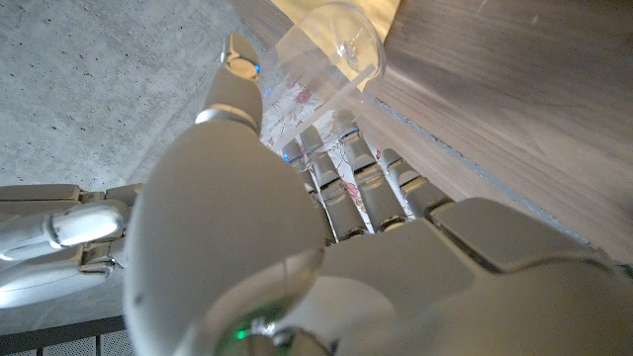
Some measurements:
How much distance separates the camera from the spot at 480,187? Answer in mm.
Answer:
Estimated at 245 mm.
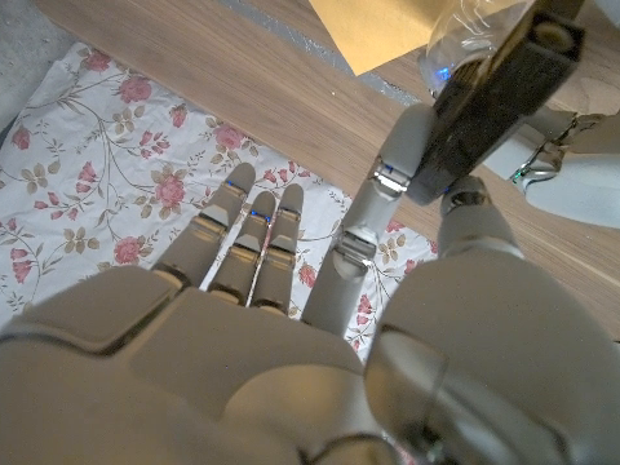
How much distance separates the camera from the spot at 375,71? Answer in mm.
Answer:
Estimated at 336 mm.
